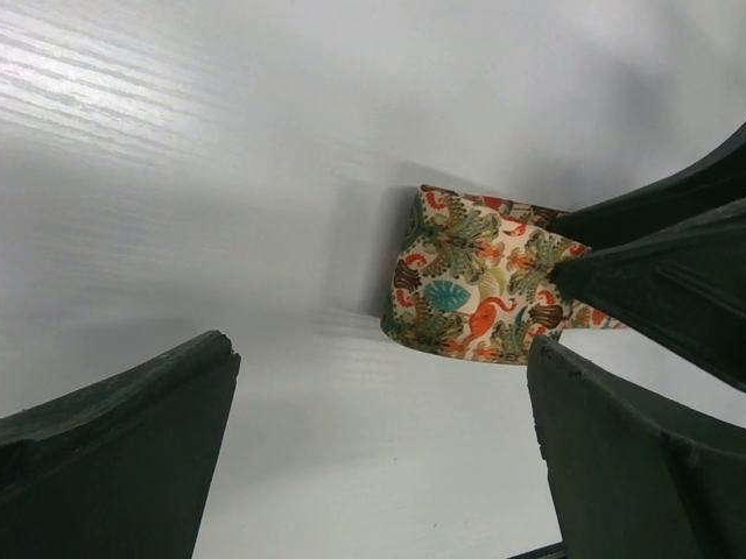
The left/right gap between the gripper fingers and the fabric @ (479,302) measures four centimetres to the right.
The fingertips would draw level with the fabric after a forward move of four centimetres.
